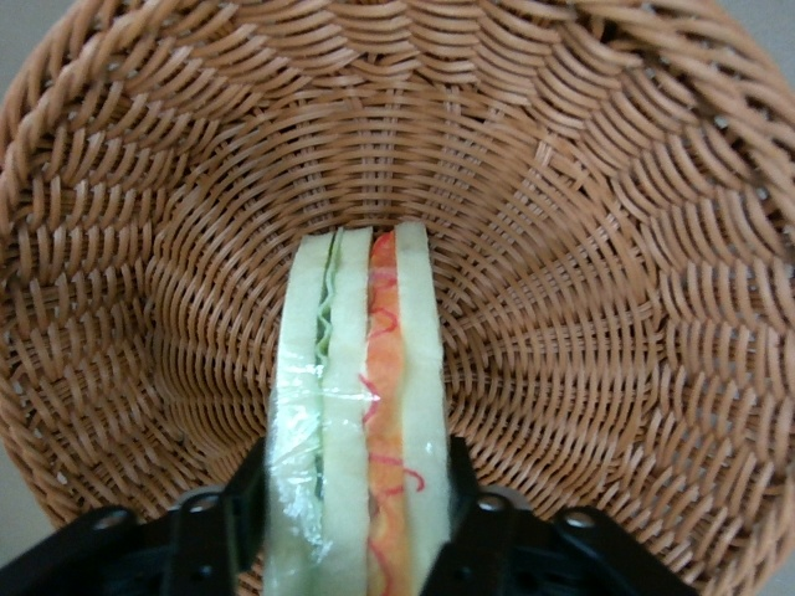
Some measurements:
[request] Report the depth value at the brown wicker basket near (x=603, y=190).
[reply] around 17.0cm
